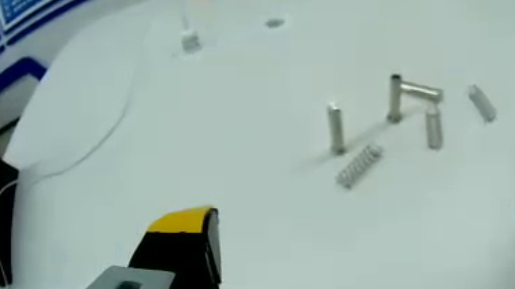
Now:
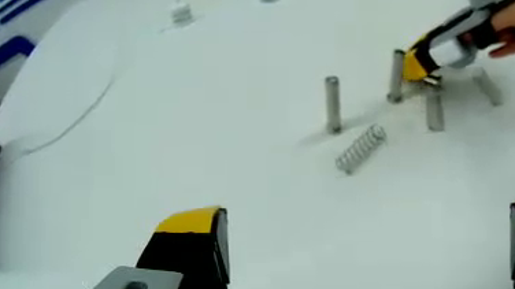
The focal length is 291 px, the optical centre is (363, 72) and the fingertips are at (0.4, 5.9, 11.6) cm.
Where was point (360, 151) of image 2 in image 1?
[359, 168]
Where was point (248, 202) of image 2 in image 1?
[253, 220]
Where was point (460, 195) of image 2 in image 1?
[457, 206]
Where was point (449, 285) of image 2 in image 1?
[448, 288]
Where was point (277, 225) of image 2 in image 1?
[284, 239]
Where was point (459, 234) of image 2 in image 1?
[456, 241]
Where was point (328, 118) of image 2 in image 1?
[331, 141]
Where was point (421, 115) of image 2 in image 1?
[420, 133]
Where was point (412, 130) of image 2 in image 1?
[411, 148]
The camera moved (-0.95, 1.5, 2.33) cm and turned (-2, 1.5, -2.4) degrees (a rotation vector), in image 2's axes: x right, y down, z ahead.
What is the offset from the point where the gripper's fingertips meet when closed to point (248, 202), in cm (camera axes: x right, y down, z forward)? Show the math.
Match in image 1: (253, 220)
Lens distortion: too large to triangulate
Depth by eye ≈ 20.3 cm
Right of the camera ≈ -9.2 cm
Down from the camera ≈ 10.3 cm
From the fingertips = (right, down, depth) − fingertips = (-9.2, 10.3, 20.3) − (0.4, 5.9, 11.6) = (-9.6, 4.4, 8.7) cm
Between the fingers? no
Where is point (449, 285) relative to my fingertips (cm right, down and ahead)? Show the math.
Match in image 1: (448, 288)
Lens distortion: too large to triangulate
Depth by eye ≈ 15.2 cm
Right of the camera ≈ 5.9 cm
Down from the camera ≈ 14.4 cm
From the fingertips = (right, down, depth) − fingertips = (5.9, 14.4, 15.2) − (0.4, 5.9, 11.6) = (5.5, 8.5, 3.6) cm
Between the fingers? no
